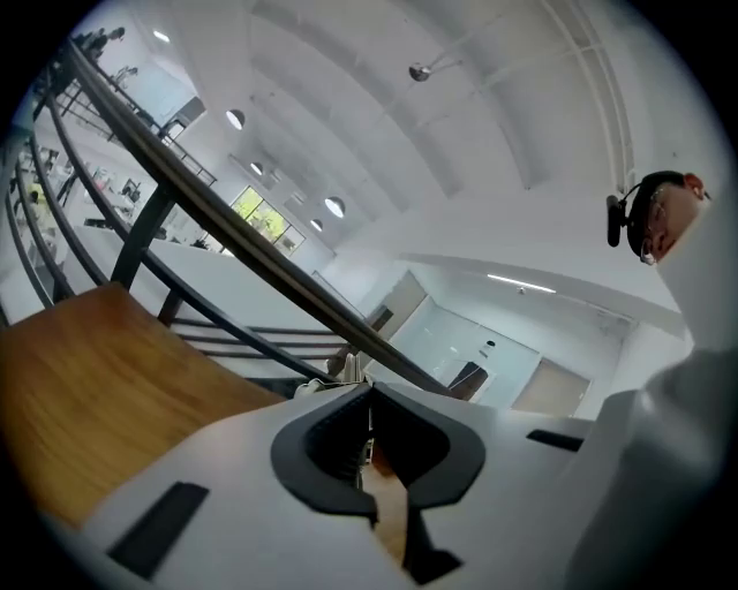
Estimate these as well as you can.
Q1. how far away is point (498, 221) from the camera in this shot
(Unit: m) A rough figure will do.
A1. 1.67

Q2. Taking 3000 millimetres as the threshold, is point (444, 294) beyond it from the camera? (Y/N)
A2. Y

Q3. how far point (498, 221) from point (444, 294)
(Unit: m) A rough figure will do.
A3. 2.62

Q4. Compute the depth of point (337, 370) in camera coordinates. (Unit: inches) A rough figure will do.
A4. 86

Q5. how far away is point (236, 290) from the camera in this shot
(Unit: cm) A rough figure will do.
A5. 164

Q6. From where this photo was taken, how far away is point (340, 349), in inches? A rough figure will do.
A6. 93

